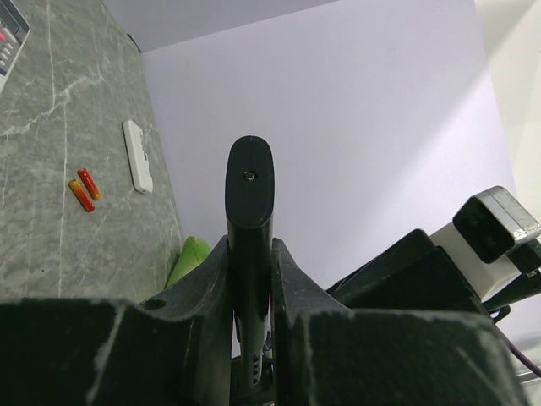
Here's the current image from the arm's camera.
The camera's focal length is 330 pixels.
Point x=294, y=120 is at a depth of 84.2 centimeters.
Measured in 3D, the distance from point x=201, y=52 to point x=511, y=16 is 84.6 centimeters.
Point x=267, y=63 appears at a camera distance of 85.2 centimeters.
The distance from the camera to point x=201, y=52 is 85.7 centimeters.
